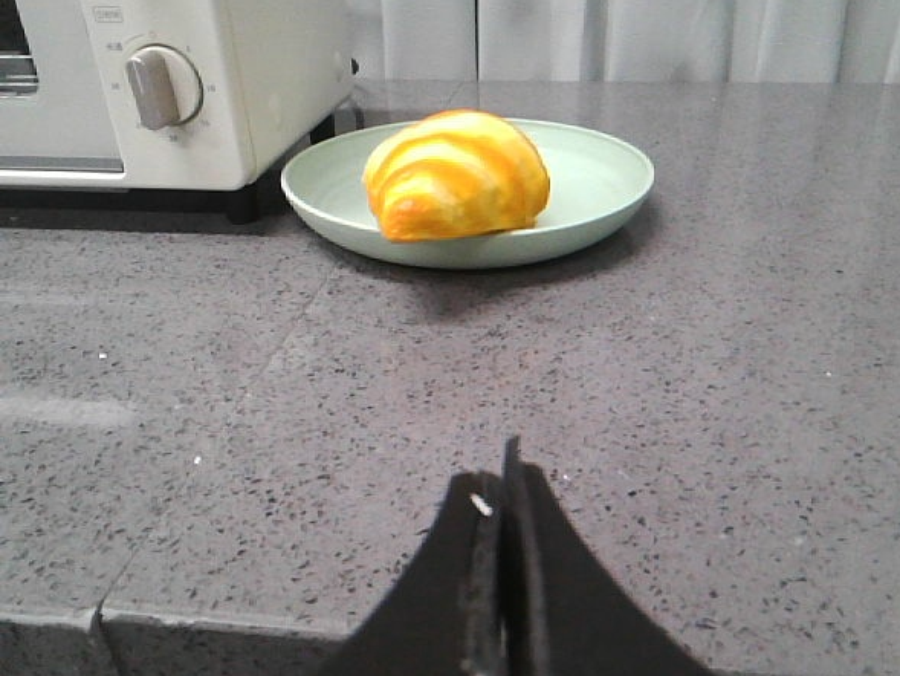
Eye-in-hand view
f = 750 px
[INFO] measured fingertip distance to the bread: 0.202 m
